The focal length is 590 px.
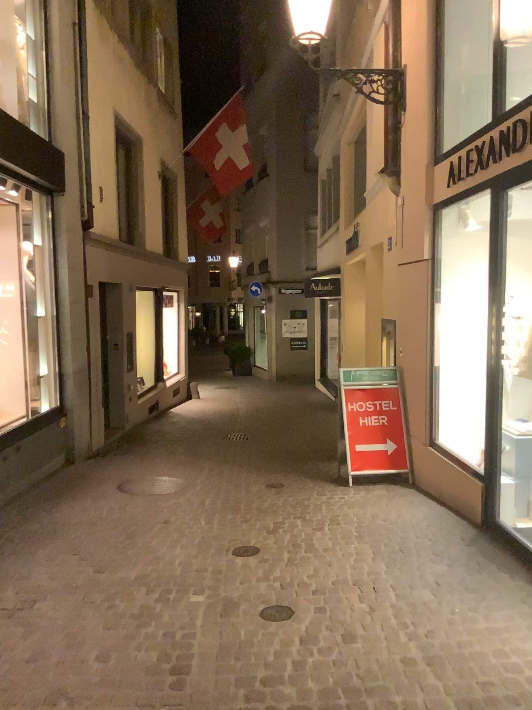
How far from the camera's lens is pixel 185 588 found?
140 inches

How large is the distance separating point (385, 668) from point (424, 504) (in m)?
2.42

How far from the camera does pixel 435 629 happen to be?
118 inches

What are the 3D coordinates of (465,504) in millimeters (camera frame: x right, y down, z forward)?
(1521, 1193, 4465)

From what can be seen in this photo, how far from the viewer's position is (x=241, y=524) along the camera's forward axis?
4.69m

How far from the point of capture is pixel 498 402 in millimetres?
4133

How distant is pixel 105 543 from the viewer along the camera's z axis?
4.29 metres

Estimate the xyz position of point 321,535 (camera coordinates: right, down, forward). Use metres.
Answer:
(0.42, 1.40, 4.38)

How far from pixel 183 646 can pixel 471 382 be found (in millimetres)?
2737

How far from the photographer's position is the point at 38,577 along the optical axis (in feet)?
12.2

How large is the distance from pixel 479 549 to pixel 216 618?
6.14ft

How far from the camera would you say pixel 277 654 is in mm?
2803

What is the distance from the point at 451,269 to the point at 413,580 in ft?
7.66

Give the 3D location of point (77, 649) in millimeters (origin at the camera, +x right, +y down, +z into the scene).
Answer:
(-913, 1469, 2871)

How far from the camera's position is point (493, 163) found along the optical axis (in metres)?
4.05

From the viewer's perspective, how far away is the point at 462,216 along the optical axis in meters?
4.44
